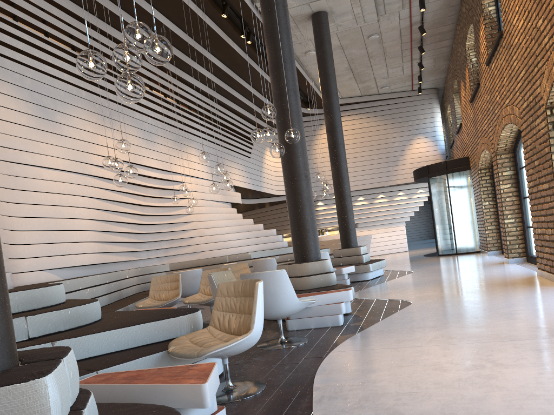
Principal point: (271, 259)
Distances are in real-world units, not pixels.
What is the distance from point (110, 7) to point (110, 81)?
47.5 inches

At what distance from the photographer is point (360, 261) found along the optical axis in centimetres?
1041

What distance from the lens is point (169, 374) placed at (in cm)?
261

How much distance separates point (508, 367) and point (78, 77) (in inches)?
299

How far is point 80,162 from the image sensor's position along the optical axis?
7.56m

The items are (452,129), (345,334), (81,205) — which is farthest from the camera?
(452,129)

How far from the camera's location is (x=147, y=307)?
6928mm

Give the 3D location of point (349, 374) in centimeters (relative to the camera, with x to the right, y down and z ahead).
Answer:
(56, 83, 341)

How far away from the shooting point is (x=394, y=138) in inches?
722

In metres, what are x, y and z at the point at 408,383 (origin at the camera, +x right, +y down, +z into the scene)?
(0.87, 0.79, 3.03)

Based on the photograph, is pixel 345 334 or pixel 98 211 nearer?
pixel 345 334

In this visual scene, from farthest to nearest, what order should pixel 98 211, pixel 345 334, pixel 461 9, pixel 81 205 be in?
pixel 461 9 > pixel 98 211 > pixel 81 205 > pixel 345 334

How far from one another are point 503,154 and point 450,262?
10.1 ft

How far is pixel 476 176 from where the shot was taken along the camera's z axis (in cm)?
1251

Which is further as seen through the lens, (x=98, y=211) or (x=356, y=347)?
(x=98, y=211)

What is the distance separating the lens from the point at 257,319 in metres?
3.26

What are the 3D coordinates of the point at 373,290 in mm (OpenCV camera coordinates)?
(1741, 539, 8174)

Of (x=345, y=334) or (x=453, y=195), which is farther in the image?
(x=453, y=195)

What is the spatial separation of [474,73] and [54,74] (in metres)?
9.57

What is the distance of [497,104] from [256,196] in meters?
10.1

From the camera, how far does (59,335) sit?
346cm

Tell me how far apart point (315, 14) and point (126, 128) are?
16.6 feet

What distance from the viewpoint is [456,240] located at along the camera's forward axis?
14.0 m
